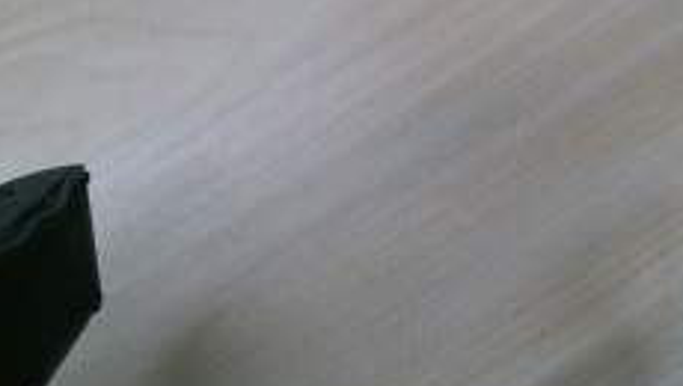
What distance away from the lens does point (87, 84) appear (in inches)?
5.14

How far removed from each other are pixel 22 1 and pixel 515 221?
114 millimetres

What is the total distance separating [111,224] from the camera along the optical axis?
0.394 ft

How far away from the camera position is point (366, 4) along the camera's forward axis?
0.437 feet

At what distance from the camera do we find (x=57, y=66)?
0.13m

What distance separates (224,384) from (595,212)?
7.1 cm

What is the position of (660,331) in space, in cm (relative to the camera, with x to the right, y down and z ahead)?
(5.3, 2.3, 10.8)

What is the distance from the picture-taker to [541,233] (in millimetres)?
115

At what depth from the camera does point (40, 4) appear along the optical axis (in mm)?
138

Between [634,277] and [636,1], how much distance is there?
0.189ft

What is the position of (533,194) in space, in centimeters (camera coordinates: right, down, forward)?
(3.5, 0.0, 11.7)

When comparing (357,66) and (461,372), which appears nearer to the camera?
(461,372)

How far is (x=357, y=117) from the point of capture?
0.12 meters

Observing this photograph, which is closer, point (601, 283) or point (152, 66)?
point (601, 283)

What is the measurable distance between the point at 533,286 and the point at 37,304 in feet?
0.25

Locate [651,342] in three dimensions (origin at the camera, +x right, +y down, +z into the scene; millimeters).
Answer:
(51, 25, 107)

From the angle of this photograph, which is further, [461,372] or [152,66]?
[152,66]

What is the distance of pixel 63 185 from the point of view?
0.270 feet

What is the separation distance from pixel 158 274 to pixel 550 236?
0.230ft

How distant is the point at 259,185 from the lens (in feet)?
0.40

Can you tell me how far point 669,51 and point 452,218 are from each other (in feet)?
0.18
